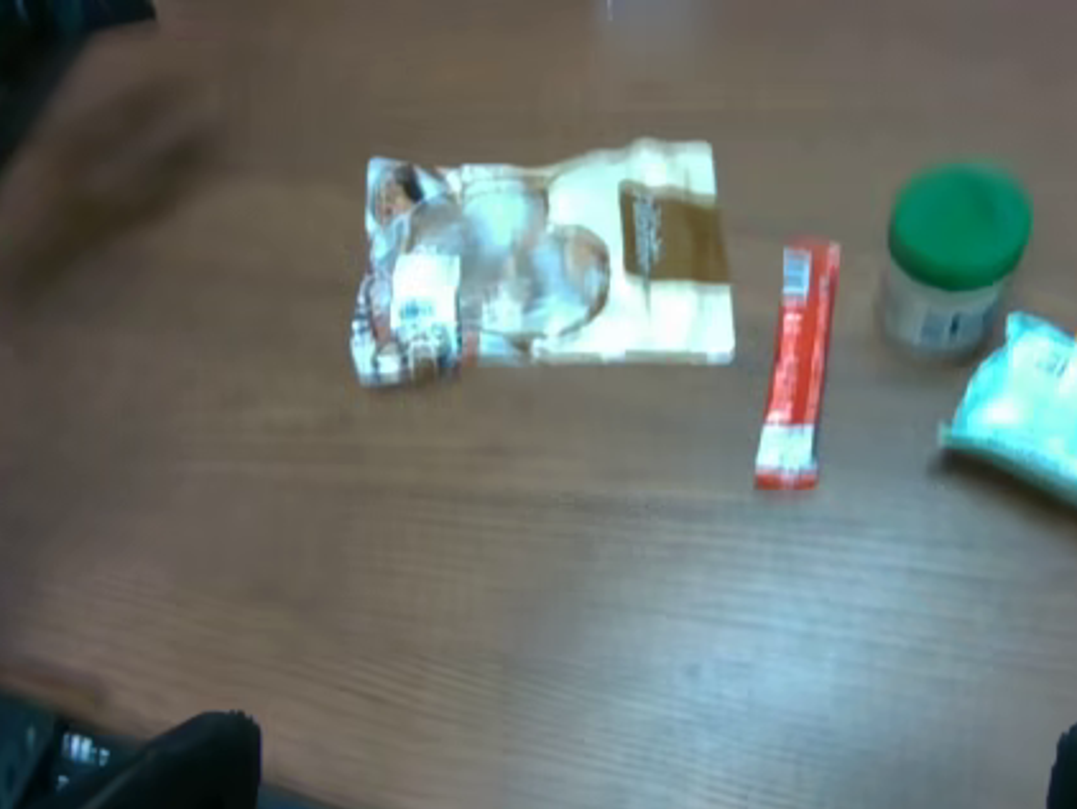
Any idea how wide the green-lidded jar is (inches)? Round it. Return JSON.
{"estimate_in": 2}
